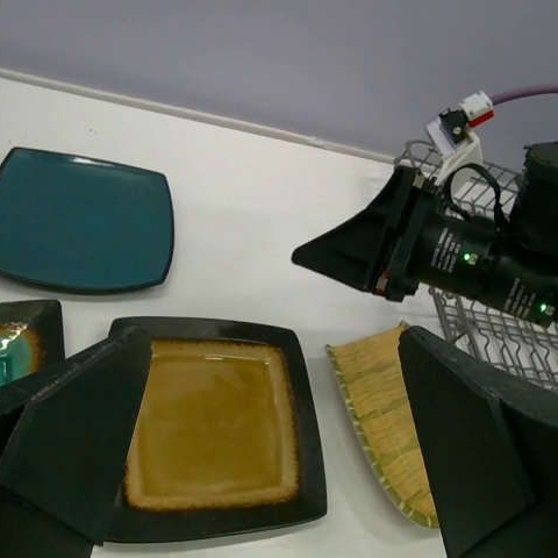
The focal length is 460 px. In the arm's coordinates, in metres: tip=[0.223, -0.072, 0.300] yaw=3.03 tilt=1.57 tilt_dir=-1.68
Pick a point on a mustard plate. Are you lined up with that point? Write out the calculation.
Mustard plate: pixel (215, 423)
Spot straight below the gripper: (158, 515)
Offset right in the image ≈ 0.039 m
Offset up in the image ≈ 0.083 m
Image right, in the arm's axes = (cos(yaw), sin(yaw)) = (cos(3.03), sin(3.03)) = (-0.994, 0.111)
Image up, in the arm's axes = (-sin(yaw), cos(yaw)) = (-0.111, -0.994)
Move = offset right × image right + offset up × image up = 0.039 × (-0.994, 0.111) + 0.083 × (-0.111, -0.994) = (-0.048, -0.078) m
Target = tip + move = (0.223, -0.072) + (-0.048, -0.078) = (0.175, -0.150) m
Distance to move = √((-0.048)² + (-0.078)²) = 0.092 m
Lined up (within 0.02 m)? 0.092 ≥ 0.02, so no
